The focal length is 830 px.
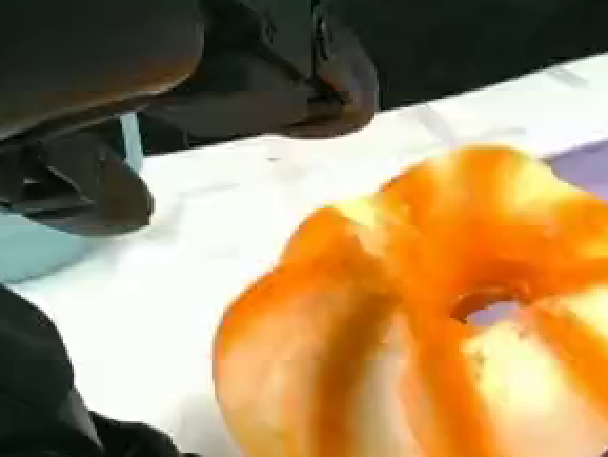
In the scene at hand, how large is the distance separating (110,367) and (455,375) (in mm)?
151

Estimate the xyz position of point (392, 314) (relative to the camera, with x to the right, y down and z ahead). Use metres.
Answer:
(0.018, 0.018, 0.172)

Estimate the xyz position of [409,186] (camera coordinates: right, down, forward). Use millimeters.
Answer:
(27, -10, 219)

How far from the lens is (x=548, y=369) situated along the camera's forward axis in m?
0.16

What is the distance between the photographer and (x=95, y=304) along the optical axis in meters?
0.33

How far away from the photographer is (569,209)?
201 mm

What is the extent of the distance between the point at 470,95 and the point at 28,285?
1.004 ft

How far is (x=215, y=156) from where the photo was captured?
20.03 inches

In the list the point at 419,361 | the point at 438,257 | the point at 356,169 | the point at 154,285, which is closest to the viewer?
the point at 419,361

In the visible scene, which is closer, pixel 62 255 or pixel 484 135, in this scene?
pixel 62 255

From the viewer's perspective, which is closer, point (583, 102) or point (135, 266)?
point (135, 266)

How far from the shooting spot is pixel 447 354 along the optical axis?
0.17 metres

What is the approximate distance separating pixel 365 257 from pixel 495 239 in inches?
1.44

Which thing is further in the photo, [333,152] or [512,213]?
[333,152]

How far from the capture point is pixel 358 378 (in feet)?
0.55

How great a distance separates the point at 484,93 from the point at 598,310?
0.38 meters

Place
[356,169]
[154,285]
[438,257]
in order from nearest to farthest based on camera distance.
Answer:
[438,257] → [154,285] → [356,169]

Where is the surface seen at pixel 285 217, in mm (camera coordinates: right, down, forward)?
(-9, -4, 389)

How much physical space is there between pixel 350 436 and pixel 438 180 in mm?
77

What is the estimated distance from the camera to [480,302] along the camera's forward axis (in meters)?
0.20

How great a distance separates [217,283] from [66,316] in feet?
0.20

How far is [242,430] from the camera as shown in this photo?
0.605 feet

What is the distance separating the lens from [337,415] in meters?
0.17
